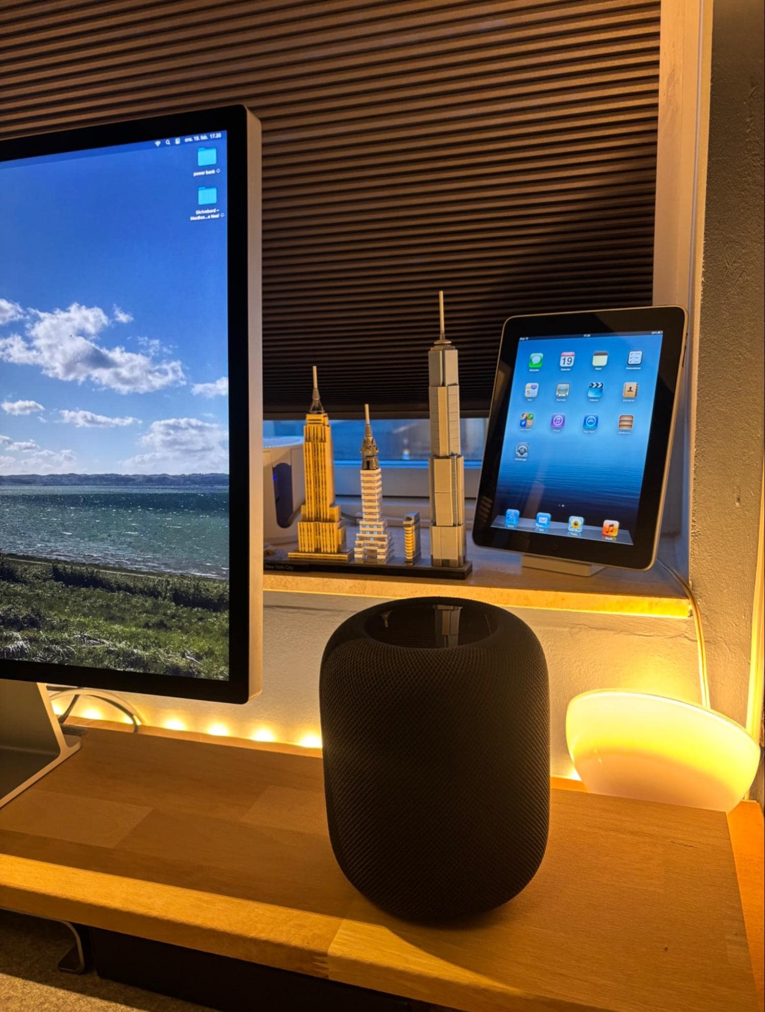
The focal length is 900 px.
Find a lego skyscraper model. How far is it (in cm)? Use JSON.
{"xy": [444, 453], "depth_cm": 81.1}
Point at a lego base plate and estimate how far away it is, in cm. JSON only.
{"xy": [366, 568], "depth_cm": 85.6}
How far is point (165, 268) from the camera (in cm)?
65.6
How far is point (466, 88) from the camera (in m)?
1.016
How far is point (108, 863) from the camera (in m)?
0.650
